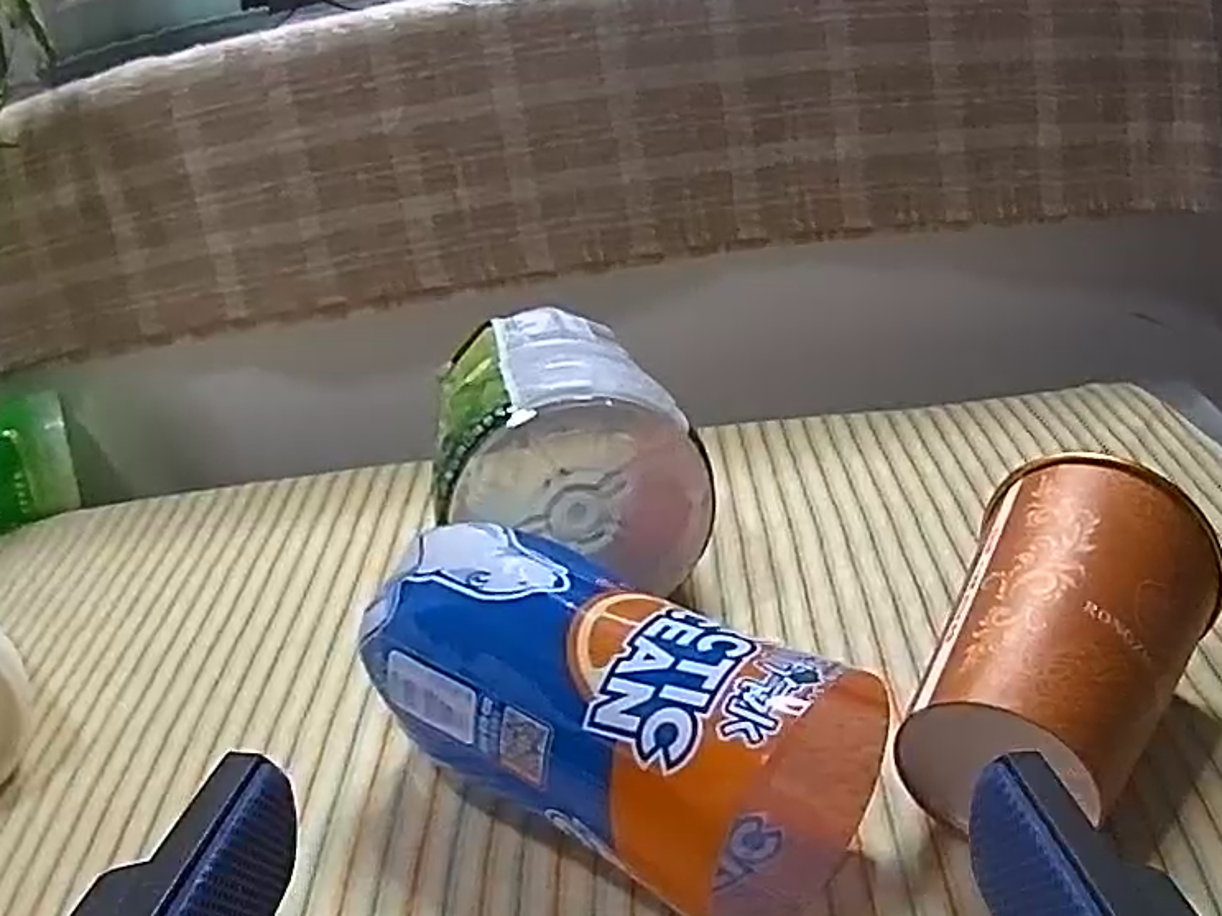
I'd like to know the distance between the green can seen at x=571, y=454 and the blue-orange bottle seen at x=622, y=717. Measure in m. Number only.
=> 0.103
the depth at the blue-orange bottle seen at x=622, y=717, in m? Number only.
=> 0.201
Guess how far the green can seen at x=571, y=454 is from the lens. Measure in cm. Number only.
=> 28.5
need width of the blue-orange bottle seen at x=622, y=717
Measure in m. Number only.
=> 0.055
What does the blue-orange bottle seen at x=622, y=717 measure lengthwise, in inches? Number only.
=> 5.1
